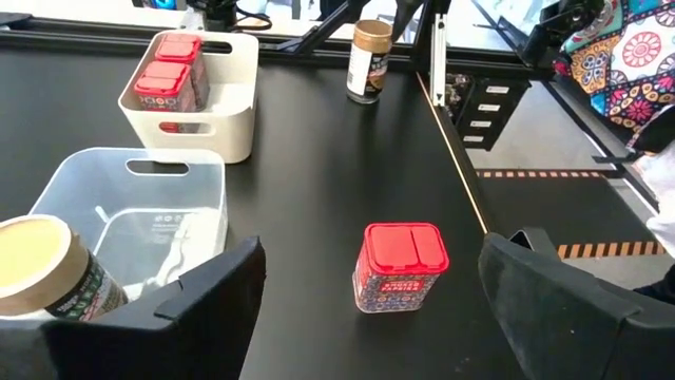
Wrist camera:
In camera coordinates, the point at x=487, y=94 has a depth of 72.2 centimetres.
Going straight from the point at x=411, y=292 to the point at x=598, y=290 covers 24.6 centimetres.
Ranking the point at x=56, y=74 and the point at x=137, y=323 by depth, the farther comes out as the point at x=56, y=74.
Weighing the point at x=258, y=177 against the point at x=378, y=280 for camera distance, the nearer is the point at x=378, y=280.
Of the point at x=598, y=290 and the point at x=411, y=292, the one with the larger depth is the point at x=411, y=292.
